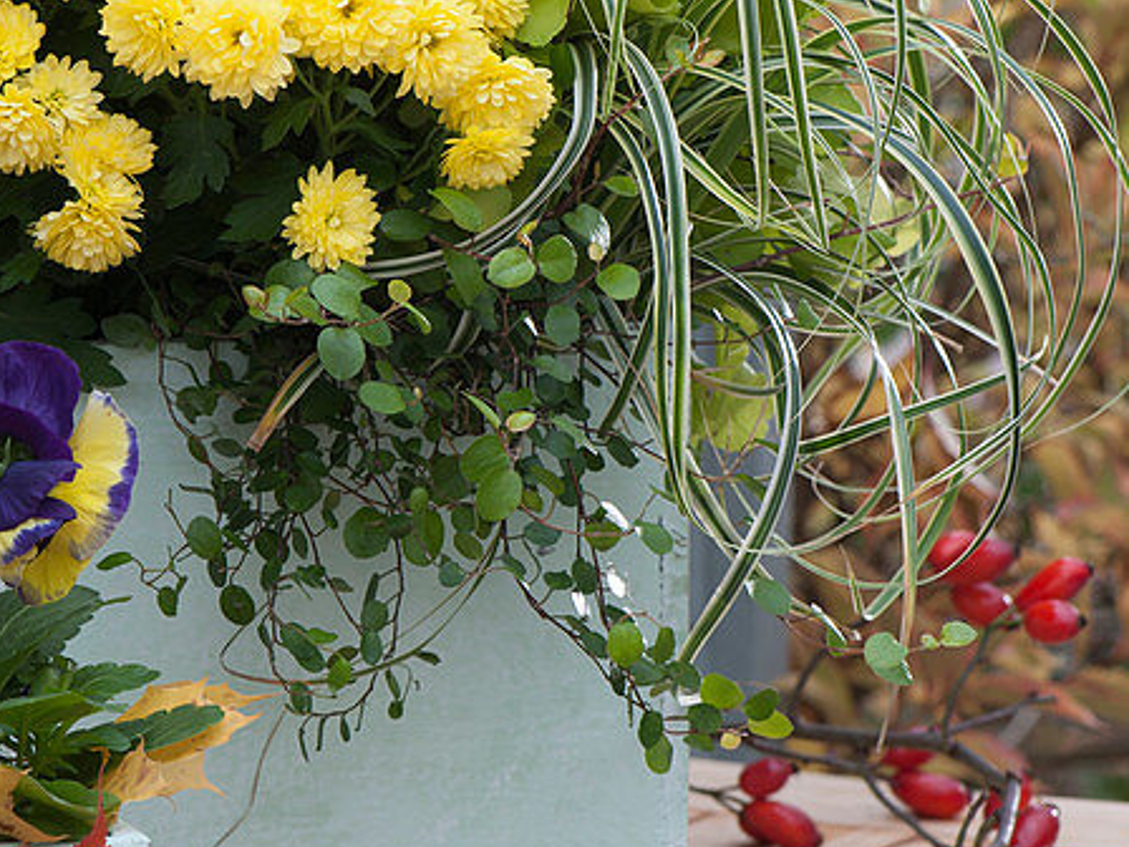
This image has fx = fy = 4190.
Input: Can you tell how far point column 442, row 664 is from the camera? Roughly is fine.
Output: It's roughly 122 cm from the lens.
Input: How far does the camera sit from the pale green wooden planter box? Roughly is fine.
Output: Around 123 cm.
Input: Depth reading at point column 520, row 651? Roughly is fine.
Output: It's roughly 123 cm from the lens.
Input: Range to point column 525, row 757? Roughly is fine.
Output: Looks like 124 cm.
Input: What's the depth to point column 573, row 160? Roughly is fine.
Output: The depth is 113 cm.
